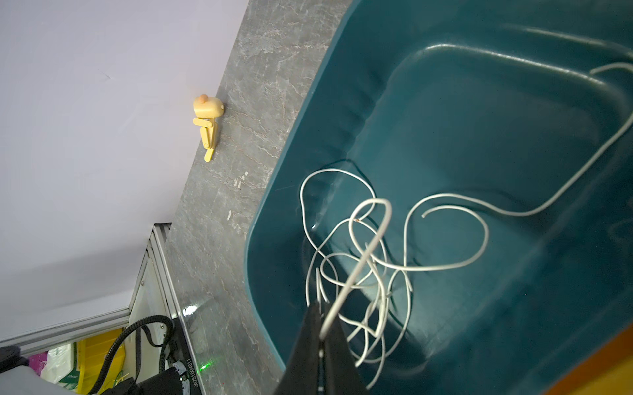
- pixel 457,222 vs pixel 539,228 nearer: pixel 539,228
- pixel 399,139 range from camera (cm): 17.3
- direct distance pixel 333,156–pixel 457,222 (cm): 10.3
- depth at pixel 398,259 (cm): 16.8
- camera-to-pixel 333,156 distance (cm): 19.2
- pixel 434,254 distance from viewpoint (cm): 15.2
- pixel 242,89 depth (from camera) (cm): 33.1
